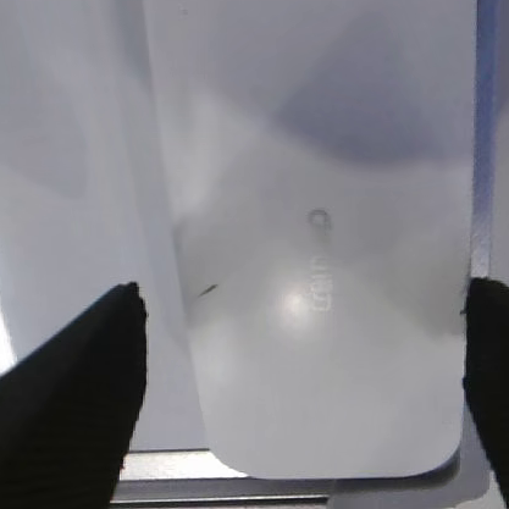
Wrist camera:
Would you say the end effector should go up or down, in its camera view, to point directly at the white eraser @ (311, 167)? Up.
